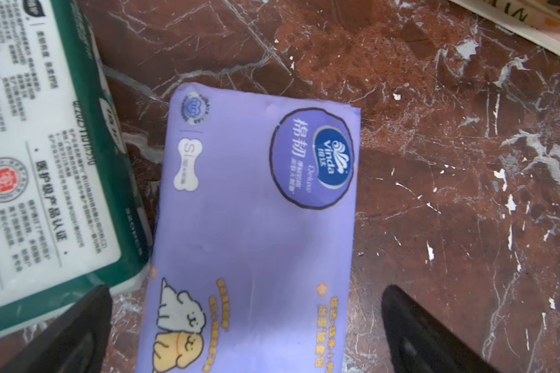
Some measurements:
the lilac tissue pack at 243,322 vertical offset from gripper line, gripper frame (metres; count up as positive): -0.027
the lilac tissue pack at 243,322 horizontal offset from tool tip (metres; count right as positive): -0.002
approach-axis distance from the gripper tips to the lilac tissue pack at 243,322 (metres): 0.010
